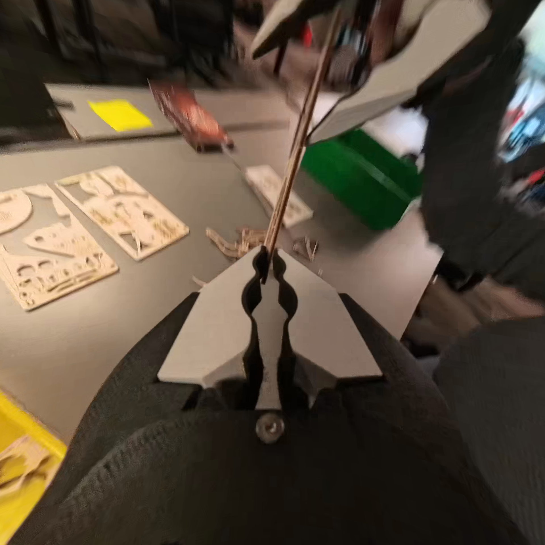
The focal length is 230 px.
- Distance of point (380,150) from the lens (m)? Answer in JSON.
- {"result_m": 0.635}
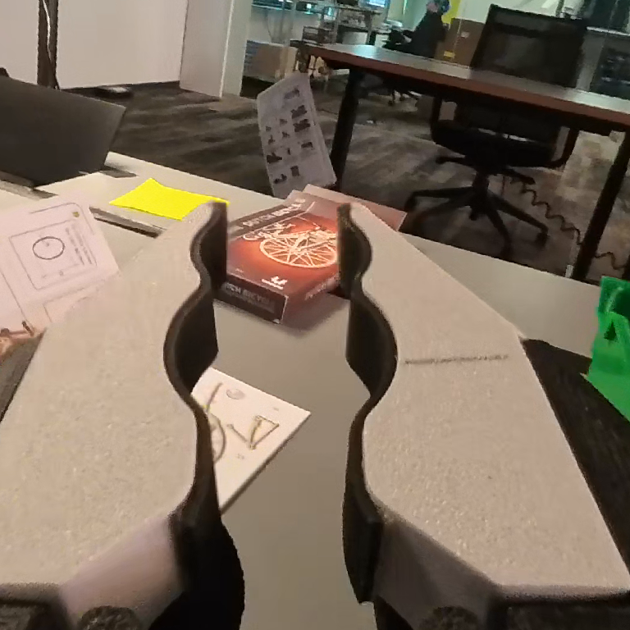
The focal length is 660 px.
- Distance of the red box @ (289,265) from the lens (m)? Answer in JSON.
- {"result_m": 0.418}
